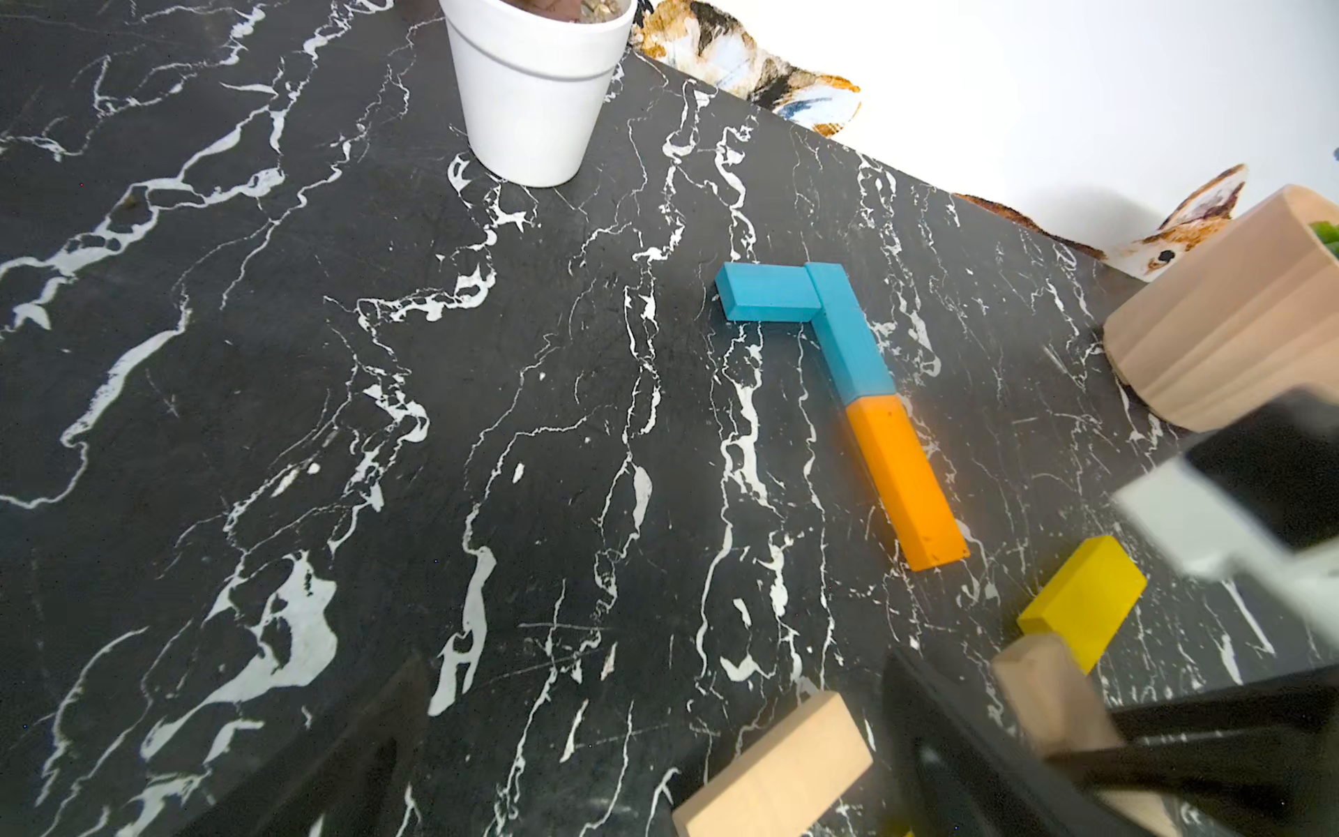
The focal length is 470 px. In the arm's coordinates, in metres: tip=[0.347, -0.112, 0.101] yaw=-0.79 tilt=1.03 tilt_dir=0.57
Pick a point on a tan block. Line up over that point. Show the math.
Tan block: at (788, 777)
Where the gripper would land: (573, 684)
Offset right in the image ≈ 0.076 m
Offset up in the image ≈ -0.027 m
Image right, in the arm's axes = (cos(yaw), sin(yaw)) = (cos(-0.79), sin(-0.79)) = (0.704, -0.710)
Image up, in the arm's axes = (-sin(yaw), cos(yaw)) = (0.710, 0.704)
Move = offset right × image right + offset up × image up = 0.076 × (0.704, -0.710) + (-0.027) × (0.710, 0.704) = (0.034, -0.073) m
Target = tip + move = (0.347, -0.112) + (0.034, -0.073) = (0.381, -0.185) m
Distance to move = √(0.034² + (-0.073)²) = 0.081 m
Lined up before the move (within 0.02 m)? 0.081 ≥ 0.02, so no
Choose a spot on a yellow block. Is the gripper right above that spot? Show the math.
Yellow block: at (1081, 608)
Where the gripper would land: (573, 684)
Offset right in the image ≈ 0.252 m
Offset up in the image ≈ 0.032 m
Image right, in the arm's axes = (cos(yaw), sin(yaw)) = (cos(-0.79), sin(-0.79)) = (0.704, -0.710)
Image up, in the arm's axes = (-sin(yaw), cos(yaw)) = (0.710, 0.704)
Move = offset right × image right + offset up × image up = 0.252 × (0.704, -0.710) + 0.032 × (0.710, 0.704) = (0.200, -0.156) m
Target = tip + move = (0.347, -0.112) + (0.200, -0.156) = (0.547, -0.268) m
Distance to move = √(0.200² + (-0.156)²) = 0.254 m
Lined up (within 0.02 m)? 0.254 ≥ 0.02, so no
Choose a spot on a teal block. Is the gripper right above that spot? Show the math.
Teal block: at (848, 344)
Where the gripper would land: (573, 684)
Offset right in the image ≈ 0.141 m
Offset up in the image ≈ 0.161 m
Image right, in the arm's axes = (cos(yaw), sin(yaw)) = (cos(-0.79), sin(-0.79)) = (0.704, -0.710)
Image up, in the arm's axes = (-sin(yaw), cos(yaw)) = (0.710, 0.704)
Move = offset right × image right + offset up × image up = 0.141 × (0.704, -0.710) + 0.161 × (0.710, 0.704) = (0.214, 0.013) m
Target = tip + move = (0.347, -0.112) + (0.214, 0.013) = (0.561, -0.099) m
Distance to move = √(0.214² + 0.013²) = 0.214 m
Lined up (within 0.02 m)? 0.214 ≥ 0.02, so no
